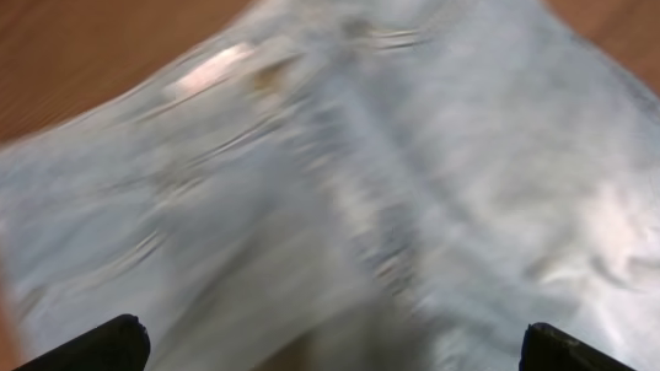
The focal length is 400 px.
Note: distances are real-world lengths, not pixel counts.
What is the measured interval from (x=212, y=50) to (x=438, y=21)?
0.510 ft

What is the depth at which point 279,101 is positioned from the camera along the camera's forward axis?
271 mm

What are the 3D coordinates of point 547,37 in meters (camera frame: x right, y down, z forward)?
(0.151, -0.102, 0.275)

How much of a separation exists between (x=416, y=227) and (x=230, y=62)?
0.551ft

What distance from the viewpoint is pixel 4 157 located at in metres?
0.268

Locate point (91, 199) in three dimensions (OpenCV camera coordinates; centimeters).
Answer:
(-16.0, 1.0, 26.7)

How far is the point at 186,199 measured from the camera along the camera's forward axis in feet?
0.879

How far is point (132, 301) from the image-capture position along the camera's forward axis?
10.41 inches

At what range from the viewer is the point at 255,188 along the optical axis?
0.881 ft

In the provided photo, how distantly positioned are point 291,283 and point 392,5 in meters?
0.201

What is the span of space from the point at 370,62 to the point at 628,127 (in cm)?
18.4

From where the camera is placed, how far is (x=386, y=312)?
265mm

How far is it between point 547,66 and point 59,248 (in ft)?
1.160

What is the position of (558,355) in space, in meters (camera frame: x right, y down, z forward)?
(0.047, 0.035, 0.079)

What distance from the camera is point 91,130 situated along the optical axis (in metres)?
0.270

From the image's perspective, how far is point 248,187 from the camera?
269 mm

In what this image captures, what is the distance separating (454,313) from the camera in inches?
10.46
